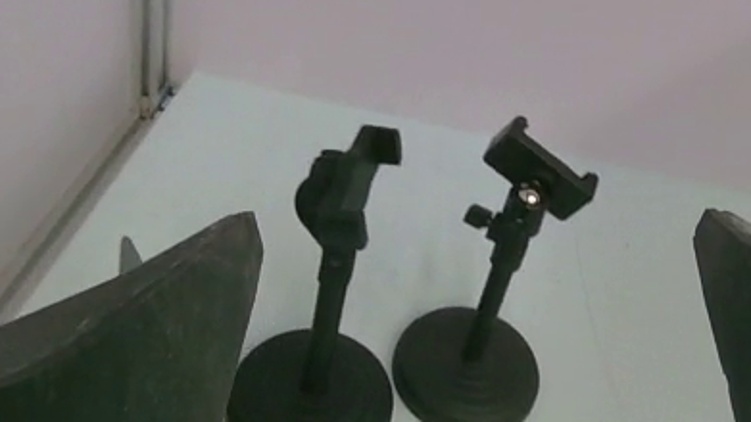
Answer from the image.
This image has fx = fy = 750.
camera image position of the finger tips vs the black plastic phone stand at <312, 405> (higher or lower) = higher
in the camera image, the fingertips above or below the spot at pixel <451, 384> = above
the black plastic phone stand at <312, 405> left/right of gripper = left
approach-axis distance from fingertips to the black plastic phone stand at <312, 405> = 91 mm
